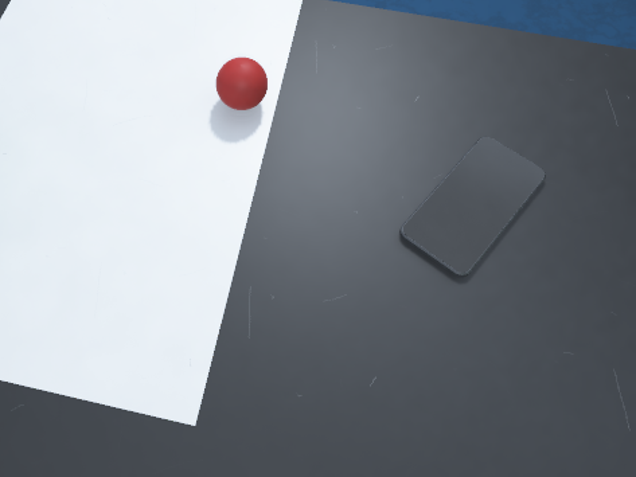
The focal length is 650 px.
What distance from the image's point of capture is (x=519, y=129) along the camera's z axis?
73.6 centimetres

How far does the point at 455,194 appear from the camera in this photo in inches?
26.72

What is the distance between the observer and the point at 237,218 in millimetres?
651

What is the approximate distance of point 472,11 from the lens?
2.106m

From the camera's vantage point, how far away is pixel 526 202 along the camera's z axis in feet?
2.243

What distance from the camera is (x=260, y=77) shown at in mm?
679

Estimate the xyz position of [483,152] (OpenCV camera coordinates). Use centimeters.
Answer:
(17.0, -9.1, 70.7)

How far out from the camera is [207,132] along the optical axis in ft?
2.289

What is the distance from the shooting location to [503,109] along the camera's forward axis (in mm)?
748
